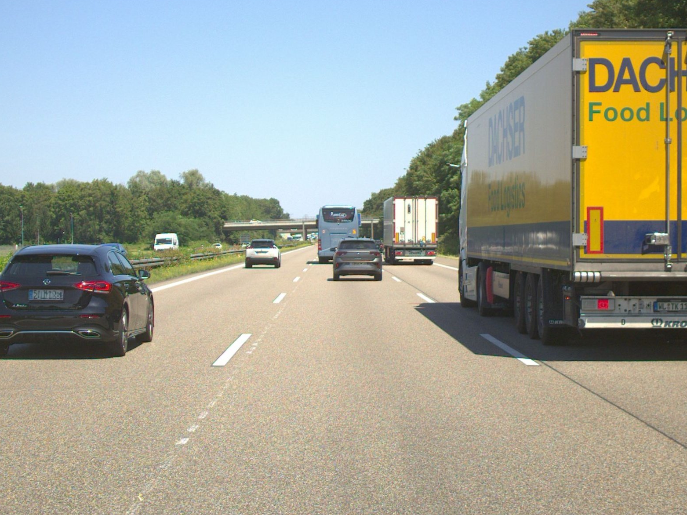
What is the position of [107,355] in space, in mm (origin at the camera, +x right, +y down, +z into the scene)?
(-2706, 1117, 17207)

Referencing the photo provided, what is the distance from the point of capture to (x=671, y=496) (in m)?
8.96

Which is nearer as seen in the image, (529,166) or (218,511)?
(218,511)

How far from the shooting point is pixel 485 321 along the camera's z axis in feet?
88.3

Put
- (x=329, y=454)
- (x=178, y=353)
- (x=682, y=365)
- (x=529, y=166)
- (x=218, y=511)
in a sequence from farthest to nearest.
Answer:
(x=529, y=166), (x=178, y=353), (x=682, y=365), (x=329, y=454), (x=218, y=511)

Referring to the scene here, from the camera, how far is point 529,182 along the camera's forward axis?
77.0 feet

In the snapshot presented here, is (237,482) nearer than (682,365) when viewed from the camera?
Yes

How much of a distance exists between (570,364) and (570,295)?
173 centimetres

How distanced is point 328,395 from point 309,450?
3.67 meters

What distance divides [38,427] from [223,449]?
200cm

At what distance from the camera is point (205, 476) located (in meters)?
9.68

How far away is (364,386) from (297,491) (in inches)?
251

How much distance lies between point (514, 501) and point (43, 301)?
9405 mm

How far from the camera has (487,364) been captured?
59.5ft

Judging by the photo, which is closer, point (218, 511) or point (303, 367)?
point (218, 511)

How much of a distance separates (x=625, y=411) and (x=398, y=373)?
4047mm

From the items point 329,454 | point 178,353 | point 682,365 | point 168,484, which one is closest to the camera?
point 168,484

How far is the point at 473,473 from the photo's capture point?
980cm

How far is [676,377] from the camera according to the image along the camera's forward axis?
54.2ft

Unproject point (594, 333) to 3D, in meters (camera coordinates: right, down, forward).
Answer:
(3.25, 0.98, 19.59)

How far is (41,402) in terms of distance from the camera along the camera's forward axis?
549 inches

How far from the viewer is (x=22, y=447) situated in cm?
1106

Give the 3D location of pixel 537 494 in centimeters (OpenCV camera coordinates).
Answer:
(116, 141, 903)
